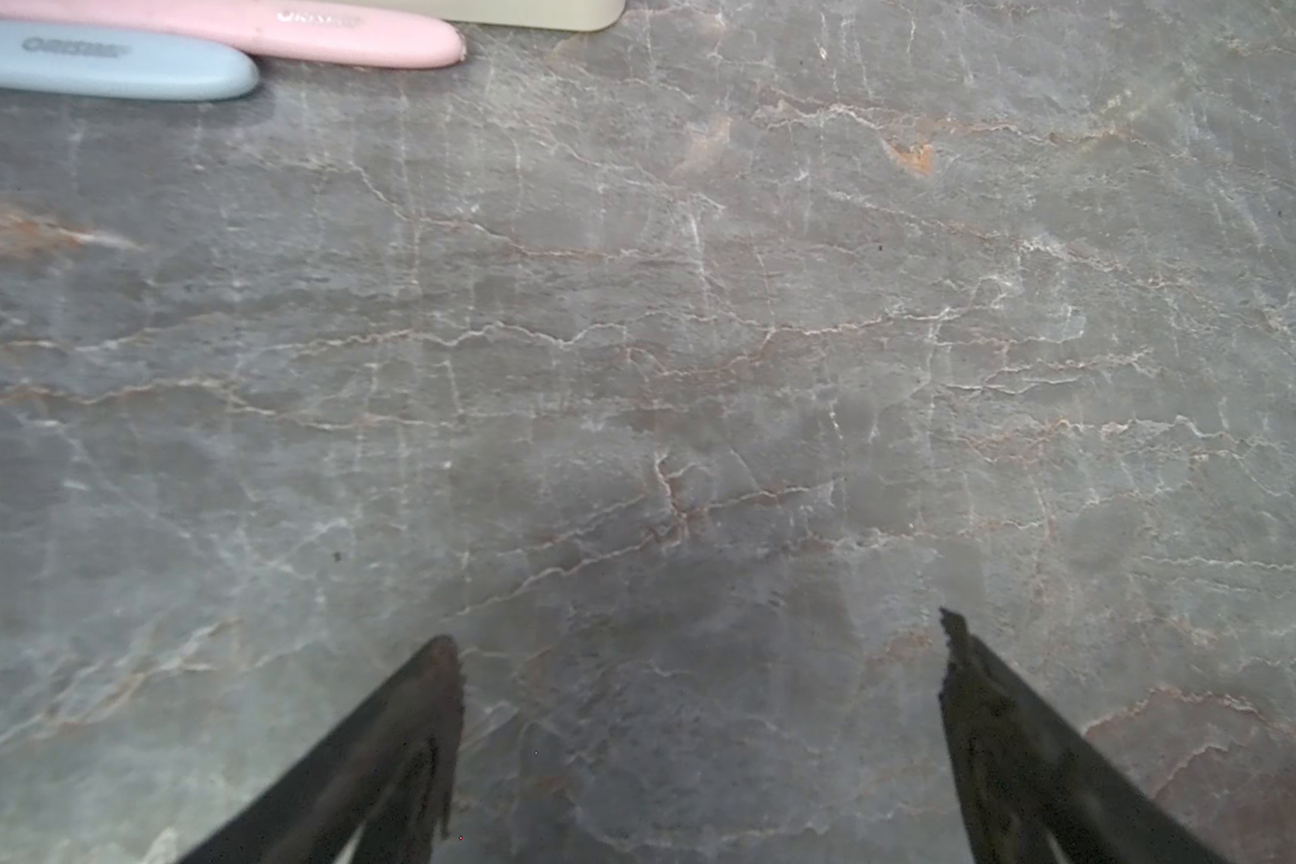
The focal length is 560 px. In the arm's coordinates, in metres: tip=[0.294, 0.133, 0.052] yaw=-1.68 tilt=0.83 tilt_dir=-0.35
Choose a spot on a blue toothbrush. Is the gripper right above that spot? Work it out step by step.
Blue toothbrush: pixel (73, 60)
Going straight down, the gripper lands at: (658, 645)
Offset right in the image ≈ -0.139 m
Offset up in the image ≈ 0.114 m
Image right, in the arm's axes = (cos(yaw), sin(yaw)) = (cos(-1.68), sin(-1.68)) = (-0.109, -0.994)
Image up, in the arm's axes = (-sin(yaw), cos(yaw)) = (0.994, -0.109)
Move = offset right * image right + offset up * image up = -0.139 * (-0.109, -0.994) + 0.114 * (0.994, -0.109) = (0.128, 0.126) m
Target = tip + move = (0.294, 0.133) + (0.128, 0.126) = (0.422, 0.259) m
Length of the move = sqrt(0.128^2 + 0.126^2) = 0.180 m
Lined up (within 0.02 m)? 0.180 >= 0.02, so no
